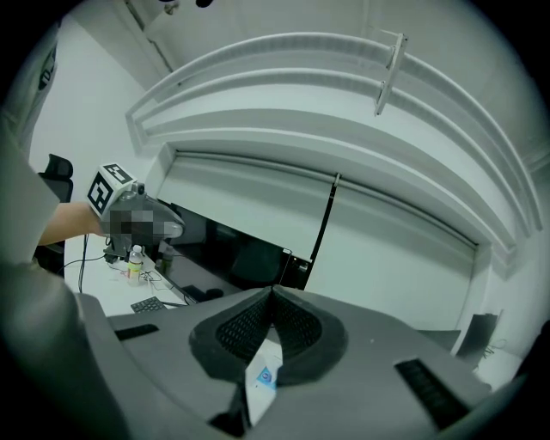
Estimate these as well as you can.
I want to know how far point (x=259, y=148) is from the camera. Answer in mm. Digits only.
830
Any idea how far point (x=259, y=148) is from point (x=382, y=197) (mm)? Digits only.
909
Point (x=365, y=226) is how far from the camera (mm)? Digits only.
740
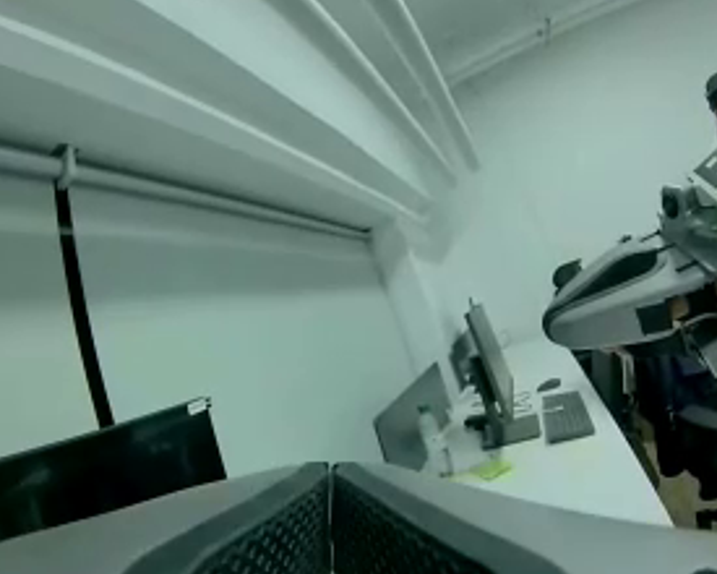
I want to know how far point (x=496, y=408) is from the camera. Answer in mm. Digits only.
1197
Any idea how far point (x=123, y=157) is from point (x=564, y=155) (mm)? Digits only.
2761
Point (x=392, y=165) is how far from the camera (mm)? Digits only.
2094
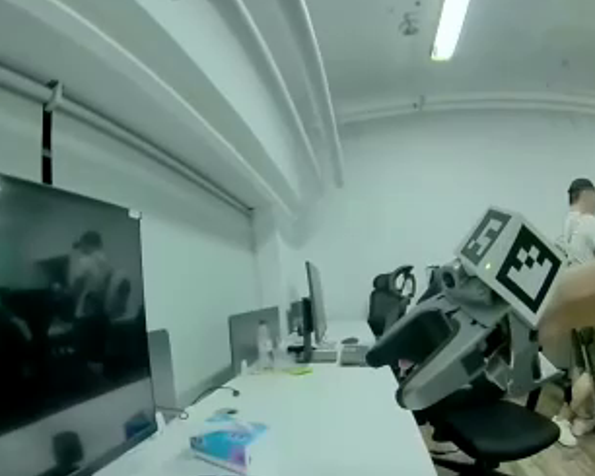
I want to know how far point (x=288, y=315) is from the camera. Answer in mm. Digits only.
2241
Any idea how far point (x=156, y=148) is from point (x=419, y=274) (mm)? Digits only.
2526
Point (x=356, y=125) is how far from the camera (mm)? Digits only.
3249
